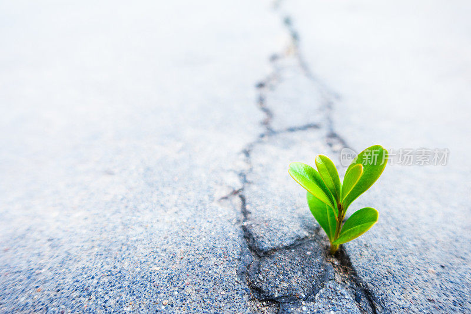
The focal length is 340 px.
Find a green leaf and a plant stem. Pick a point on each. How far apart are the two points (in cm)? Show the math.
Green leaf: pixel (370, 171), depth ≈ 17.5 cm
Plant stem: pixel (337, 228), depth ≈ 19.2 cm
Offset in the image plane ≈ 3.5 cm
Depth offset = 19.2 - 17.5 = 1.7 cm
Total distance = √(offset in the image plane² + depth offset²) = √(3.5² + 1.7²) = 3.9 cm
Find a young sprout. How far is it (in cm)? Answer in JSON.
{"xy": [340, 194], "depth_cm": 18.4}
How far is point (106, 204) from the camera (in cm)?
24.8
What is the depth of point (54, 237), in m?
0.224
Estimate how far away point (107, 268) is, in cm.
20.0
